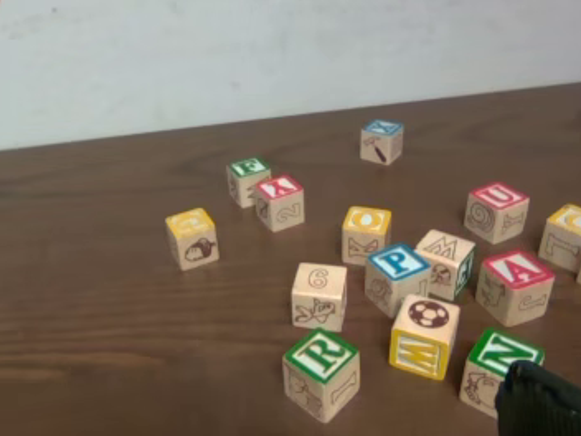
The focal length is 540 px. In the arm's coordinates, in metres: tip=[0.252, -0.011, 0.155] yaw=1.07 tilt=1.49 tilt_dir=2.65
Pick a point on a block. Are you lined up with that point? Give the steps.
Block: pixel (322, 360)
Spot straight below the gripper: below the image
Error right in the image ~ 0.035 m
Error up in the image ~ 0.128 m
Image right, in the arm's axes = (cos(yaw), sin(yaw)) = (cos(1.07), sin(1.07)) = (0.480, 0.877)
Image up, in the arm's axes = (-sin(yaw), cos(yaw)) = (-0.877, 0.480)
Move = error right * image right + error up * image up = 0.035 * (0.480, 0.877) + 0.128 * (-0.877, 0.480) = (-0.095, 0.092) m
Target = tip + move = (0.252, -0.011) + (-0.095, 0.092) = (0.157, 0.081) m
Distance to move = sqrt((-0.095)**2 + 0.092**2) = 0.132 m
Lined up (within 0.02 m)? 0.132 >= 0.02, so no
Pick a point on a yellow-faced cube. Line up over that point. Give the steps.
Yellow-faced cube: pixel (367, 222)
Spot straight below the gripper: below the image
Error right in the image ~ 0.082 m
Error up in the image ~ 0.248 m
Image right, in the arm's axes = (cos(yaw), sin(yaw)) = (cos(1.07), sin(1.07)) = (0.480, 0.877)
Image up, in the arm's axes = (-sin(yaw), cos(yaw)) = (-0.877, 0.480)
Move = error right * image right + error up * image up = 0.082 * (0.480, 0.877) + 0.248 * (-0.877, 0.480) = (-0.178, 0.191) m
Target = tip + move = (0.252, -0.011) + (-0.178, 0.191) = (0.074, 0.180) m
Distance to move = sqrt((-0.178)**2 + 0.191**2) = 0.261 m
Lined up to begin with (within 0.02 m)? 0.261 >= 0.02, so no
